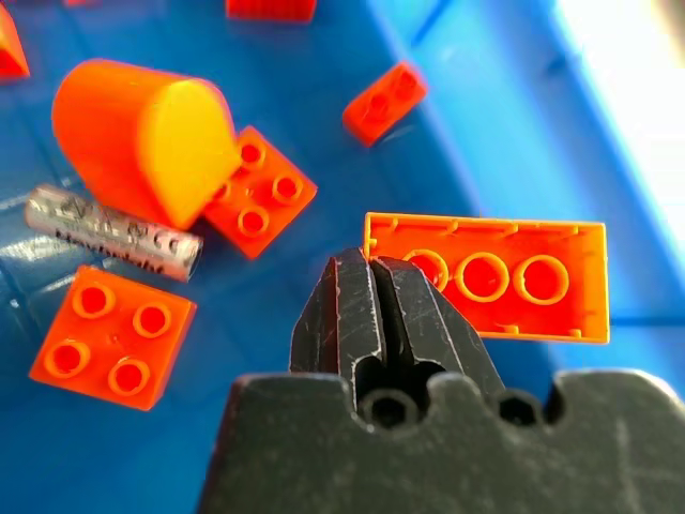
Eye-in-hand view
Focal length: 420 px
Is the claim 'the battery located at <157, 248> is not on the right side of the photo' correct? yes
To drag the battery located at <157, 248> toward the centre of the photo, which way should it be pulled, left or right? right
